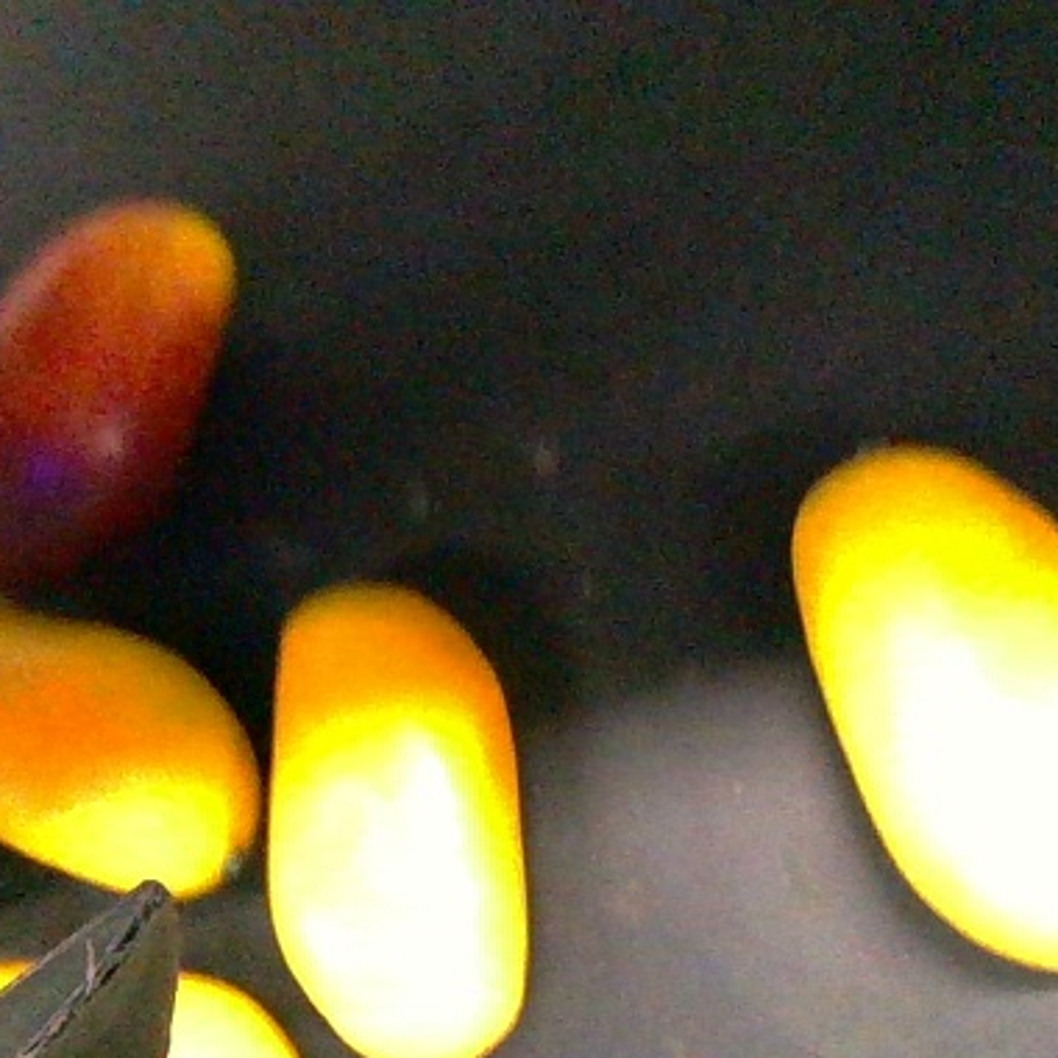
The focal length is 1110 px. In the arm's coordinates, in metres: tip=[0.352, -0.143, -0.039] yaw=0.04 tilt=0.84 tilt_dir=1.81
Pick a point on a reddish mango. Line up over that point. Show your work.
Reddish mango: pixel (82, 346)
Going straight down, the gripper lands at: (720, 989)
Offset right in the image ≈ -0.164 m
Offset up in the image ≈ 0.164 m
Image right, in the arm's axes = (cos(yaw), sin(yaw)) = (cos(0.04), sin(0.04)) = (0.999, 0.040)
Image up, in the arm's axes = (-sin(yaw), cos(yaw)) = (-0.040, 0.999)
Move = offset right × image right + offset up × image up = -0.164 × (0.999, 0.040) + 0.164 × (-0.040, 0.999) = (-0.170, 0.157) m
Target = tip + move = (0.352, -0.143) + (-0.170, 0.157) = (0.182, 0.014) m
Length of the move = √((-0.170)² + 0.157²) = 0.231 m
Lined up before moving (within 0.02 m)? 0.231 ≥ 0.02, so no
